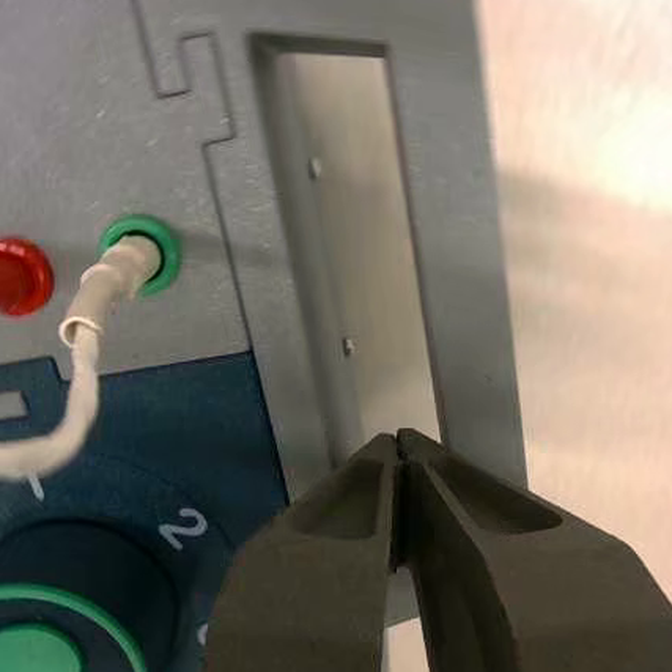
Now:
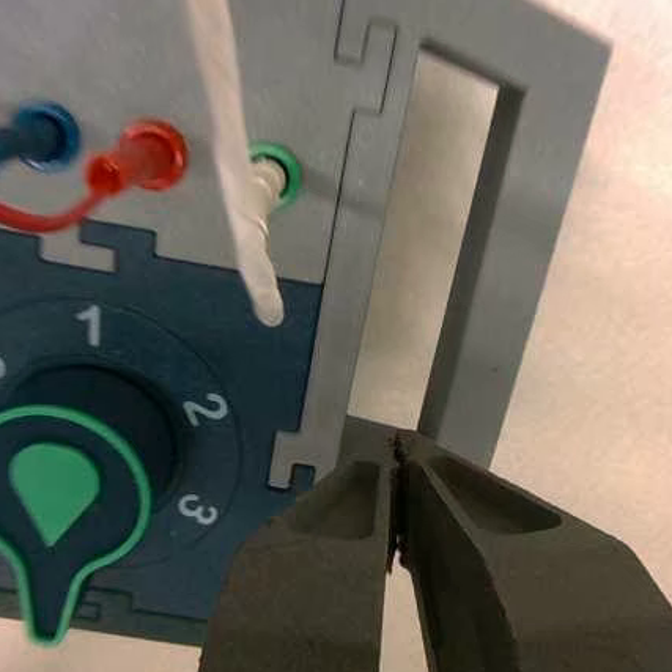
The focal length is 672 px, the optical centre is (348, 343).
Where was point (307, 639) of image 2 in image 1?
on the gripper
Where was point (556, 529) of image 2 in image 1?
on the gripper
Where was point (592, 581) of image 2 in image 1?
on the gripper
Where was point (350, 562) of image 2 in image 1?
on the gripper
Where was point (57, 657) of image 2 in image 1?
out of view
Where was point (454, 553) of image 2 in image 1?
on the gripper
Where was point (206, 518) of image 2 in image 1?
out of view
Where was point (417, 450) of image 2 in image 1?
on the gripper
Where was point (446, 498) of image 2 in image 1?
on the gripper
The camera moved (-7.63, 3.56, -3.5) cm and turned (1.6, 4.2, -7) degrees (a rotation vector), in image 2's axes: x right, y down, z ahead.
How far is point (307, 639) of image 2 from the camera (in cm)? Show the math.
Match in image 1: it moves with the camera, so can't triangulate
Depth: about 7.0 cm
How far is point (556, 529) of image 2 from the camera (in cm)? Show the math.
Match in image 1: it moves with the camera, so can't triangulate
Depth: about 8.9 cm
